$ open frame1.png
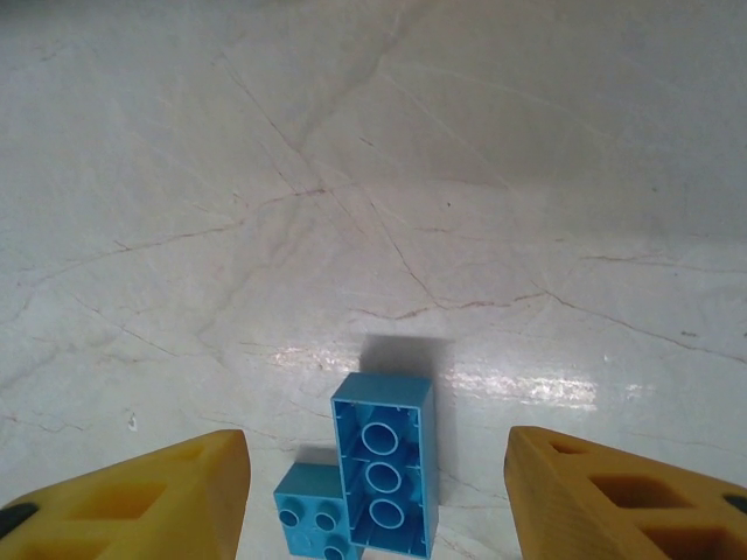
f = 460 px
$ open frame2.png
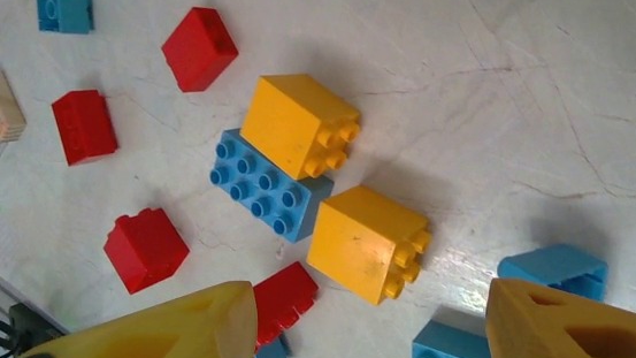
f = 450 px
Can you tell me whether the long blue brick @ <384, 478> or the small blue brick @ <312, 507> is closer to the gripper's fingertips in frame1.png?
long blue brick
